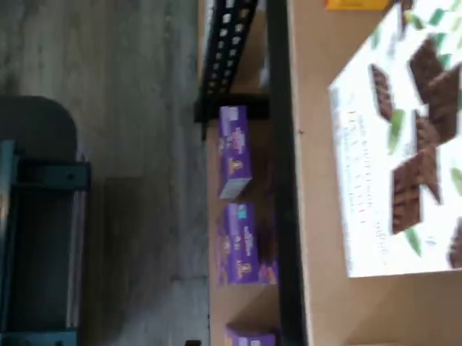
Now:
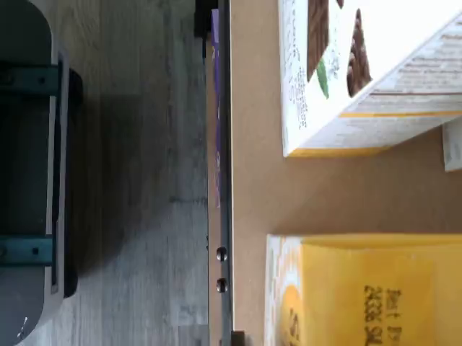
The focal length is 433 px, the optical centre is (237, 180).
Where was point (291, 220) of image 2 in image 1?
[360, 333]
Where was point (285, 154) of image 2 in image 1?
[350, 276]
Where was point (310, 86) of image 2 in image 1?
[394, 239]
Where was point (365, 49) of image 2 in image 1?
out of view
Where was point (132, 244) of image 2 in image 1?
[133, 326]
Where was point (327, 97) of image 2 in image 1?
[419, 256]
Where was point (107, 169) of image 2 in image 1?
[109, 249]
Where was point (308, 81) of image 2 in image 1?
[392, 234]
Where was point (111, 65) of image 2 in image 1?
[115, 149]
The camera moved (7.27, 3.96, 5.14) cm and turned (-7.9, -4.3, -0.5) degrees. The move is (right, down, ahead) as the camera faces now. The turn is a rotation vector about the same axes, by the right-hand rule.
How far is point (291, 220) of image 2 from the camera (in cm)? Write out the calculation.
Same point in image 1: (360, 333)
Lens distortion: small
With the camera's turn undone = (360, 333) rotated by (7.9, 4.3, 0.5) degrees = (389, 273)
Disparity in x = 389 - 291 = 98 px
Pixels from centre = 389 - 237 = 152 px
Depth = (focal length × move right - pixels from centre × move ahead) / disparity = (433 × 7.27 - 152 × 5.14) / 98 = (3147.91 - 781.28) / 98 = 2366.63 / 98 = 24.1 cm
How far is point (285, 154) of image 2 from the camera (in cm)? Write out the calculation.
Same point in image 1: (350, 276)
Lens distortion: small
With the camera's turn undone = (350, 276) rotated by (7.9, 4.3, 0.5) degrees = (382, 217)
Disparity in x = 382 - 285 = 97 px
Pixels from centre = 382 - 237 = 145 px
Depth = (focal length × move right - pixels from centre × move ahead) / disparity = (433 × 7.27 - 145 × 5.14) / 97 = (3147.91 - 745.3) / 97 = 2402.61 / 97 = 24.8 cm
